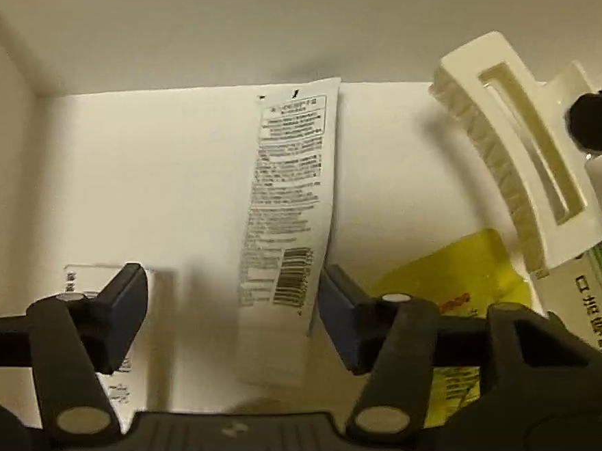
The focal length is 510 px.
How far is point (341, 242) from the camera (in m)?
0.226
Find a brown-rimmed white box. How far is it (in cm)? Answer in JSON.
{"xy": [180, 46], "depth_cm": 23.1}
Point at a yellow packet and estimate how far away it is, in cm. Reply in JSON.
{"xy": [453, 285], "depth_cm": 19.8}
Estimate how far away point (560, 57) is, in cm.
23.3
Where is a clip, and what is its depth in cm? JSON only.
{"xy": [515, 156], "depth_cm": 15.4}
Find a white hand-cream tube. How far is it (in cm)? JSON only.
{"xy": [289, 224], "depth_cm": 23.0}
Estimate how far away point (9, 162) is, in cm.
22.6
